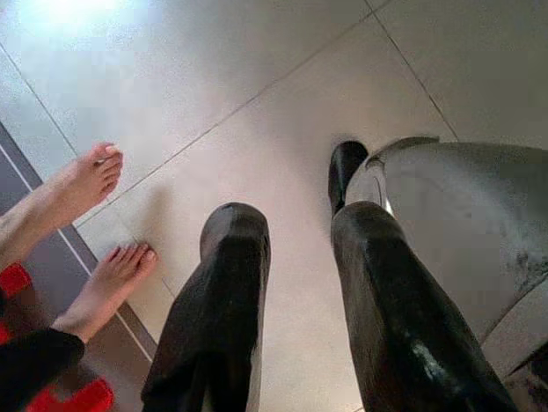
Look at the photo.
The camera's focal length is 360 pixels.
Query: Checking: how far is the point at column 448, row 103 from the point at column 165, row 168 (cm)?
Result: 48.7 cm
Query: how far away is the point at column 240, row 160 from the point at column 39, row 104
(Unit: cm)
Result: 37.5 cm
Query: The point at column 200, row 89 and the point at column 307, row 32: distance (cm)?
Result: 19.9 cm
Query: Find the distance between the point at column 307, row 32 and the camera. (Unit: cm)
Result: 57.9 cm
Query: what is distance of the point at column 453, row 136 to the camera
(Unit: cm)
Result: 58.0 cm
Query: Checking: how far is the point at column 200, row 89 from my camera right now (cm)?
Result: 60.5 cm
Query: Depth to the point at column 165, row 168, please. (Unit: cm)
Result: 63.0 cm
